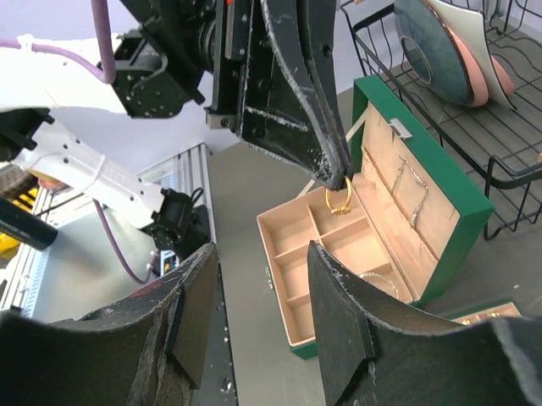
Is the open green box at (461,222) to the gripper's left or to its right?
right
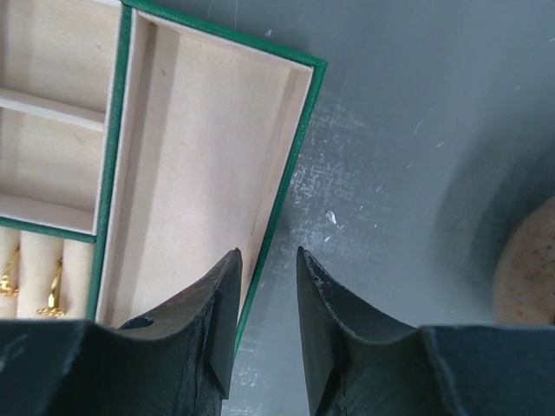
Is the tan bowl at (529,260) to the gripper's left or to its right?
right
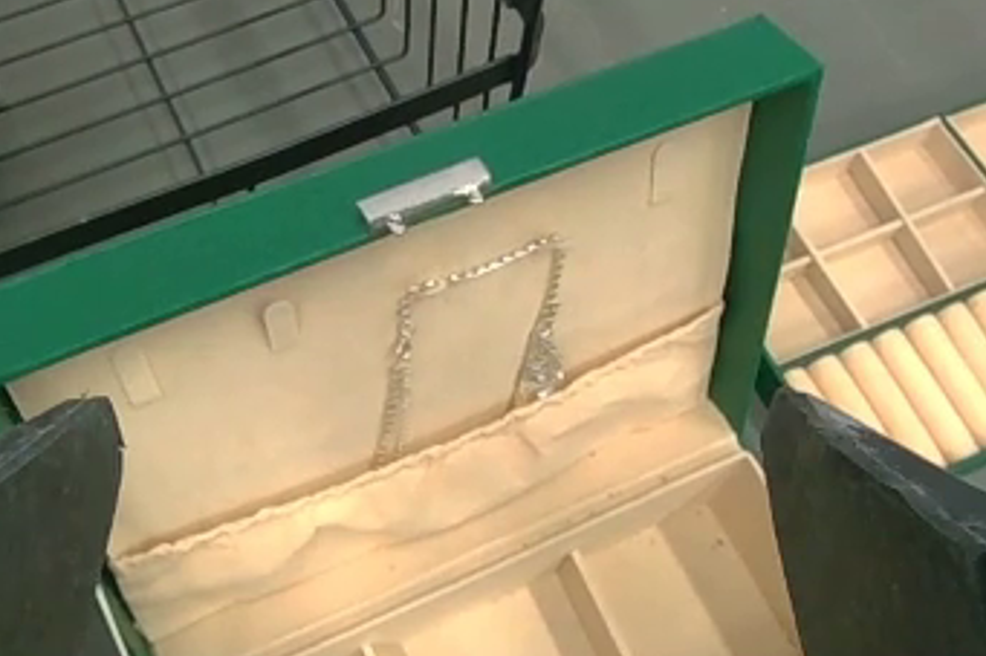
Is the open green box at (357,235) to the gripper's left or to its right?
left
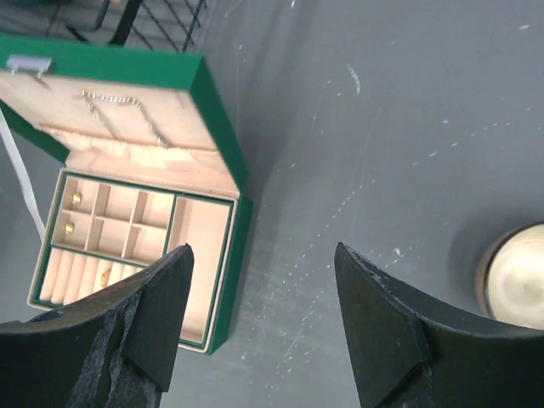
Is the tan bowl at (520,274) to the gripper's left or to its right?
right
